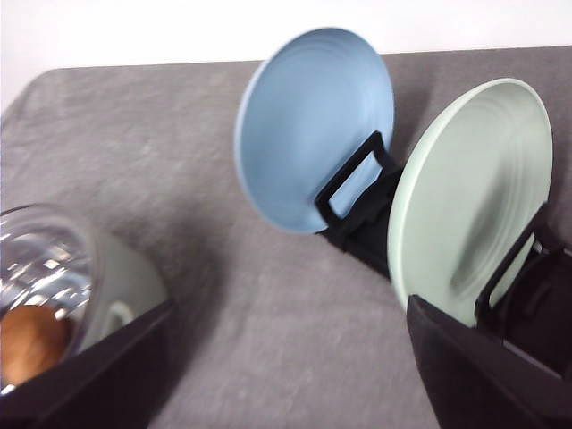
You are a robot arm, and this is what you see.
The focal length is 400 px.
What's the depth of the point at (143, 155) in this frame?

around 64.4 cm

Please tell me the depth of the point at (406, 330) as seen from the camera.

around 38.9 cm

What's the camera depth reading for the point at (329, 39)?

around 38.1 cm

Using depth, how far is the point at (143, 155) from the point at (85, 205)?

around 11.5 cm

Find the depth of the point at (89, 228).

around 38.8 cm

